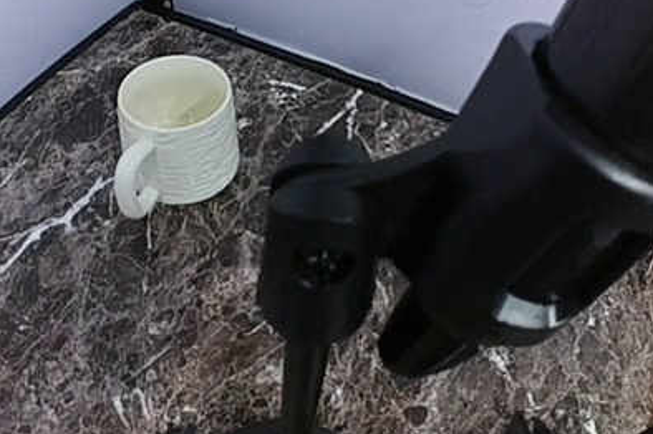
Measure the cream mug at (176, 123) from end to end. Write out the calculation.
Real span ≈ 12.4 cm
Opposite edges: (176, 55), (176, 204)
Apparent span = 204 − 55 = 149 px
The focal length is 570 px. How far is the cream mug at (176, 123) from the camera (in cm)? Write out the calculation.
Distance from the camera = focal length × real span / apparent span = 570 × 12.4 / 149 = 47.4 cm
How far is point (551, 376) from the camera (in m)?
0.388
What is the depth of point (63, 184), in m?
0.456
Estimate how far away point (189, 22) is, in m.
0.660
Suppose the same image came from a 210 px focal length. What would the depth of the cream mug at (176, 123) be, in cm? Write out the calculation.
Distance from the camera = focal length × real span / apparent span = 210 × 12.4 / 149 = 17.5 cm
